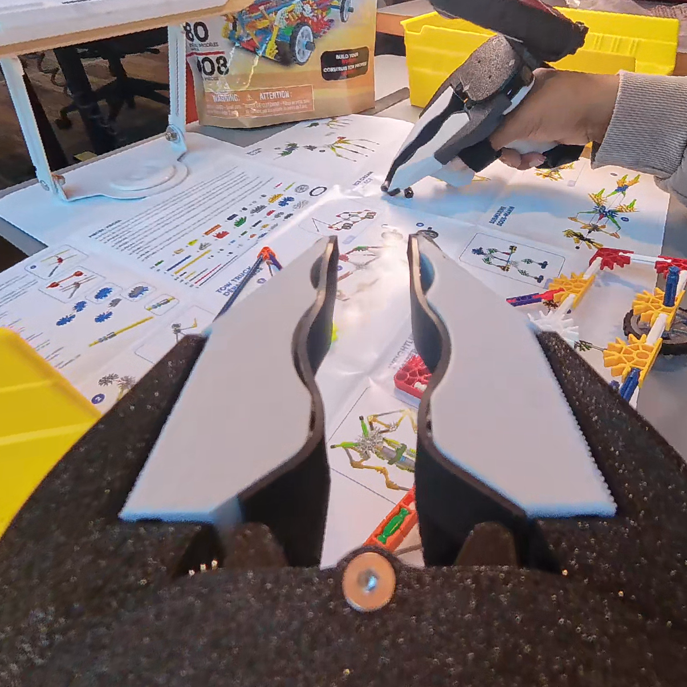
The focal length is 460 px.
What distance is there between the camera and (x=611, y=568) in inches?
2.29

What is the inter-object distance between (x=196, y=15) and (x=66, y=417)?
0.36 meters

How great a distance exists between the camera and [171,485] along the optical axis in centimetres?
7.2

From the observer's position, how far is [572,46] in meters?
0.31

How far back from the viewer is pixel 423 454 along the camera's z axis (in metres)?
0.07

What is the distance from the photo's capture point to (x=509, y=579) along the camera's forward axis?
0.179ft

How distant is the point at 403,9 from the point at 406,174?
0.58m

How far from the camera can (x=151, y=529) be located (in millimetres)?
67

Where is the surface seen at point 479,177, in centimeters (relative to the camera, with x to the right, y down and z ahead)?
(14.2, -17.3, 44.4)

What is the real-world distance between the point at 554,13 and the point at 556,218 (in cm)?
16.0

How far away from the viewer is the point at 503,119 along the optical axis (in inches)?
13.16

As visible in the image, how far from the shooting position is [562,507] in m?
0.07

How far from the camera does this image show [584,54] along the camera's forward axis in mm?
414

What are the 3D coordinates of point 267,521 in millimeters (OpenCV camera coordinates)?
(-10, 25, 71)

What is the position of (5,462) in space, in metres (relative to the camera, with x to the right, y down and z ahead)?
(-0.137, 0.047, 0.211)

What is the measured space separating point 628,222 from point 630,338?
0.19 m

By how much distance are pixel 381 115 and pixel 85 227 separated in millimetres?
380
